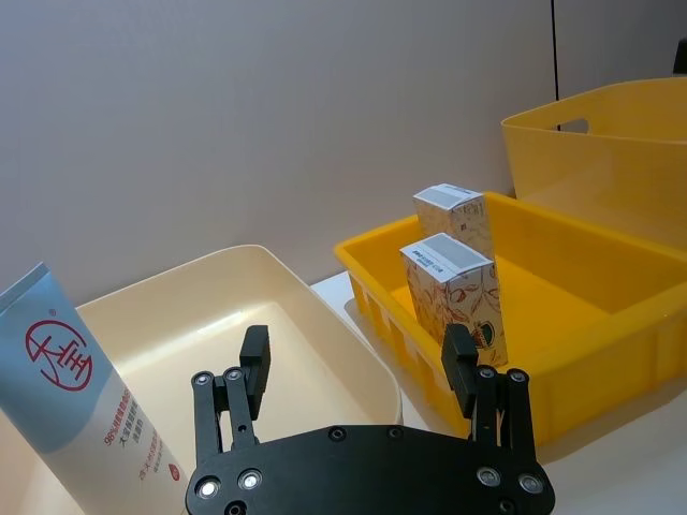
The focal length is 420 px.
Q: please estimate depth for the pale-blue squeeze tube near column 81, row 392
[A] 20 cm
[B] 102 cm
[C] 34 cm
[D] 59 cm
A: [A]
Q: When you look at this photo, can you tell me which of the two, point column 229, row 152 or point column 683, row 256, is positioned farther away from the camera that took it?
[A] point column 229, row 152
[B] point column 683, row 256
A: [A]
Q: Find the distance between point column 345, row 135 and point column 538, row 195.
[A] 23 cm
[B] 53 cm
[C] 35 cm
A: [A]
Q: How far into the scene is point column 538, row 195, counting from the camera?
[A] 99 cm
[B] 49 cm
[C] 24 cm
[D] 12 cm
A: [B]
Q: Estimate the camera's range to point column 457, row 163.
[A] 28 cm
[B] 102 cm
[C] 54 cm
A: [C]
Q: Would point column 345, row 135 be farther from the viewpoint than point column 41, row 201?
[A] No
[B] Yes
A: [B]
Q: Need depth of point column 652, row 56 from the camera.
[A] 32 cm
[B] 200 cm
[C] 109 cm
[D] 59 cm
A: [D]
Q: I'd like to know the distance between point column 683, row 256 and point column 457, row 163.
[A] 80 cm
[B] 127 cm
[C] 31 cm
[D] 50 cm
A: [C]
